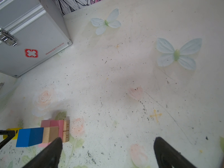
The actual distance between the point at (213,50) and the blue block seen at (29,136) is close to forty-four centimetres.
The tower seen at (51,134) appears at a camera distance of twenty centimetres.
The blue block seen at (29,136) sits seventeen centimetres from the camera.
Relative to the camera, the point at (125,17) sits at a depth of thirty-three centimetres.
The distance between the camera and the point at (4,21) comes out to twenty-one centimetres.
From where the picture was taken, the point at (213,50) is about twenty-four centimetres away.
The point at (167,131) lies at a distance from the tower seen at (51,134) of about twenty-five centimetres.
